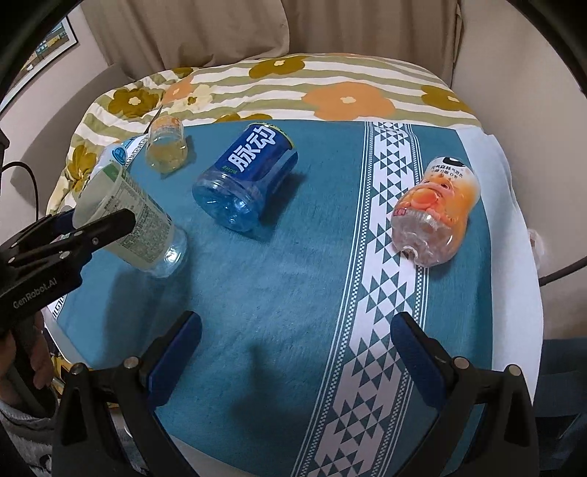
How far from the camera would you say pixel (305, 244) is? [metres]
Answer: About 0.193 metres.
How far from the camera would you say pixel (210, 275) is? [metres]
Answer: About 0.193 metres.
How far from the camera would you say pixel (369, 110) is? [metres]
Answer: About 0.545 metres.
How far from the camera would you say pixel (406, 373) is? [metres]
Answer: About 0.135 metres.
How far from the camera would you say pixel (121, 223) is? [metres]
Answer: About 0.121 metres.
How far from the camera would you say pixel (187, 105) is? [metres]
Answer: About 0.762 metres.
